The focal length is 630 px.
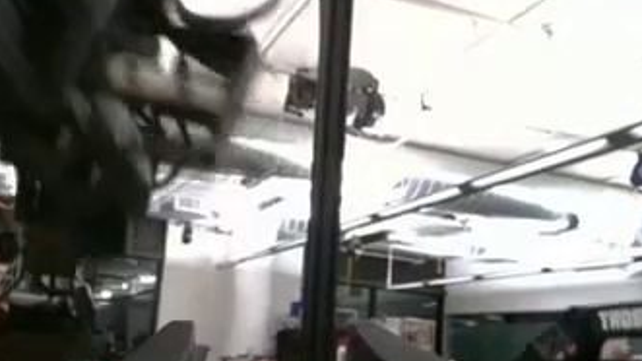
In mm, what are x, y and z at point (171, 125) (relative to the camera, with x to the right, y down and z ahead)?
(-60, -22, 247)

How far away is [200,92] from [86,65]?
48mm

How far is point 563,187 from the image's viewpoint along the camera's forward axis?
538.4cm

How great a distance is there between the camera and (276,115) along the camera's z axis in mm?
4598

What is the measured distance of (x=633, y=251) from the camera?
18.196 feet

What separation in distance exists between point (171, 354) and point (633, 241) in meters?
6.03

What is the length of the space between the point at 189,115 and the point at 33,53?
0.06 m

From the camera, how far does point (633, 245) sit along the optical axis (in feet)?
18.16

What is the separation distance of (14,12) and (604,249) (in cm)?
590.5

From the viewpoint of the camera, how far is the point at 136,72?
243 mm

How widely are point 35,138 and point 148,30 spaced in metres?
0.08

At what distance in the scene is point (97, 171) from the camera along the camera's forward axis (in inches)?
9.51

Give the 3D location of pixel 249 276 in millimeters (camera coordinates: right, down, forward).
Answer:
(-606, 803, 5196)

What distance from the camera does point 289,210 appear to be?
5247mm

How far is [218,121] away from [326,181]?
21.44 inches

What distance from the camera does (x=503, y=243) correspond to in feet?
18.49

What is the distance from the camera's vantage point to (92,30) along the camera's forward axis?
0.22m

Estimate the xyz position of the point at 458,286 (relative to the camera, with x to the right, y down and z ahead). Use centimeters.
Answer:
(119.5, 94.6, 575.2)
